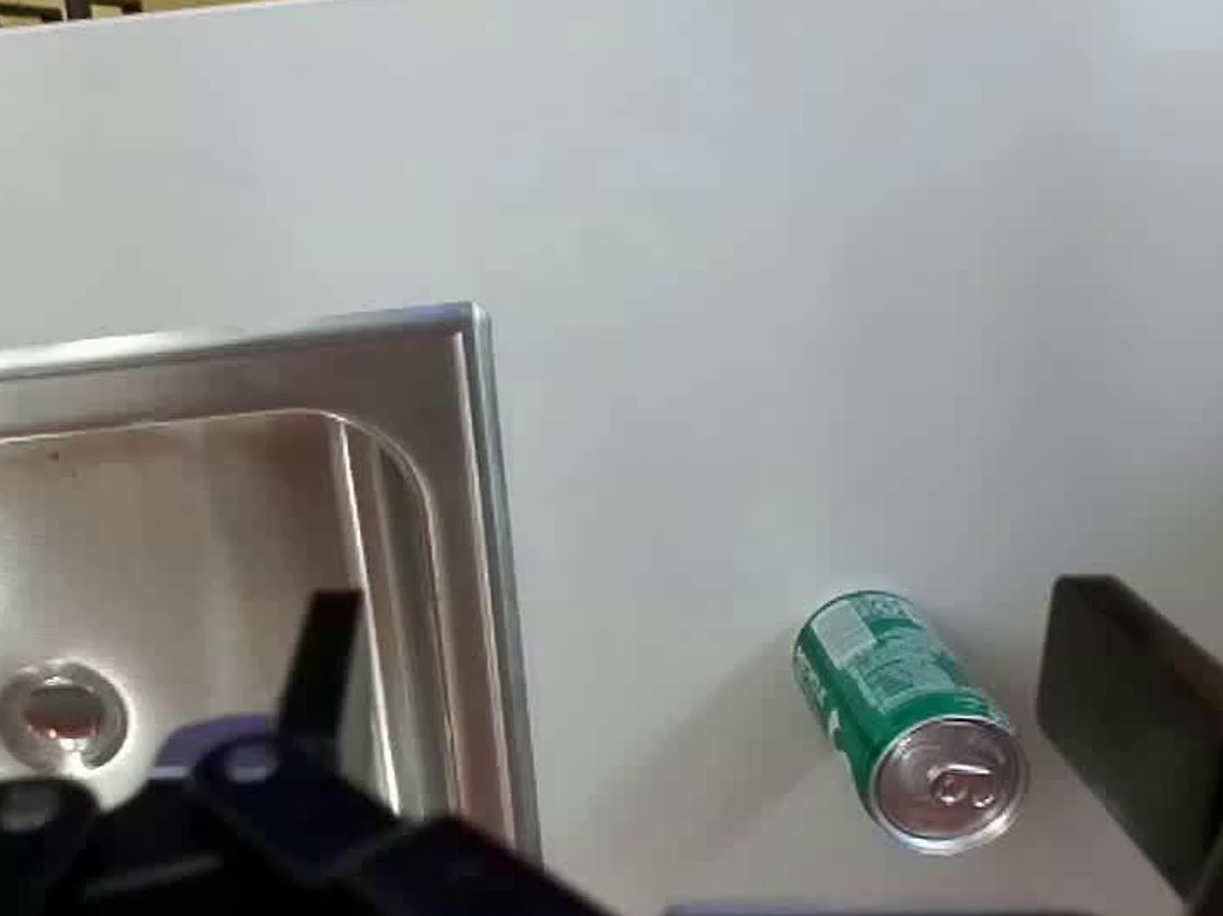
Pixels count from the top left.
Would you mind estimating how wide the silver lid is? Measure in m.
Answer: roughly 0.052 m
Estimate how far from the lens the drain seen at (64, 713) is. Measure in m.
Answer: roughly 0.621 m
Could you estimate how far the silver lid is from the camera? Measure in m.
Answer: roughly 0.426 m
